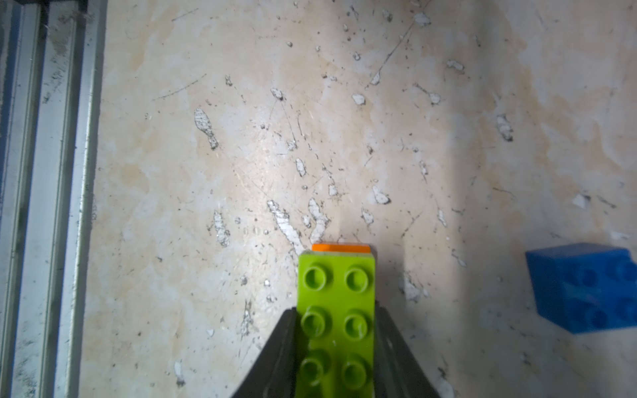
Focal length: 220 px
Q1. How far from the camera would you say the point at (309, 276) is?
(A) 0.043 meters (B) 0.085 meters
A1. B

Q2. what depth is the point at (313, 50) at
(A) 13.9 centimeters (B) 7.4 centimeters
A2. A

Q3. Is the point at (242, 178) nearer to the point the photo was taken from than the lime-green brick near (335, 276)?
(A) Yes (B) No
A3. B

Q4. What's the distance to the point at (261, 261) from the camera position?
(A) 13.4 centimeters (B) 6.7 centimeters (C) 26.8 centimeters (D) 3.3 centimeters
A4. A

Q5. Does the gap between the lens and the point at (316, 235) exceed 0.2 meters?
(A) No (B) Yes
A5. A

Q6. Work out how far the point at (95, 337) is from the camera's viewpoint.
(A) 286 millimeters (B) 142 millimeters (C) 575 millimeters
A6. B

